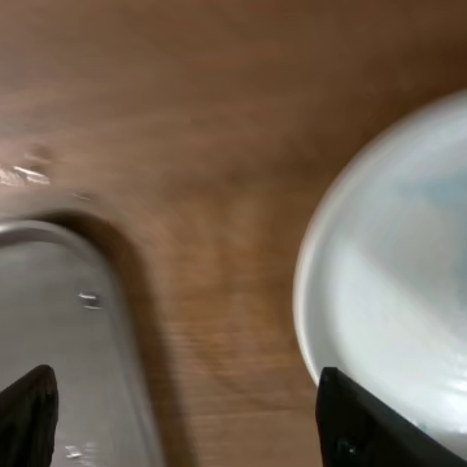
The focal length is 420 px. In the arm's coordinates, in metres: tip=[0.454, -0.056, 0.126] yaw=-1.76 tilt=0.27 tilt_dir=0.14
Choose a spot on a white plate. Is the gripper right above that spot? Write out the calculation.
White plate: pixel (452, 278)
Going straight down, the gripper lands at: (210, 254)
Error right in the picture ≈ 0.120 m
Error up in the picture ≈ -0.008 m
Picture right, in the arm's axes = (cos(yaw), sin(yaw)) = (cos(-1.76), sin(-1.76)) = (-0.188, -0.982)
Picture up, in the arm's axes = (-sin(yaw), cos(yaw)) = (0.982, -0.188)
Move = error right * picture right + error up * picture up = 0.120 * (-0.188, -0.982) + (-0.008) * (0.982, -0.188) = (-0.030, -0.116) m
New position = tip + move = (0.454, -0.056) + (-0.030, -0.116) = (0.424, -0.172) m
Distance to move = sqrt((-0.030)^2 + (-0.116)^2) = 0.120 m
Lined up (within 0.02 m)? 0.120 >= 0.02, so no
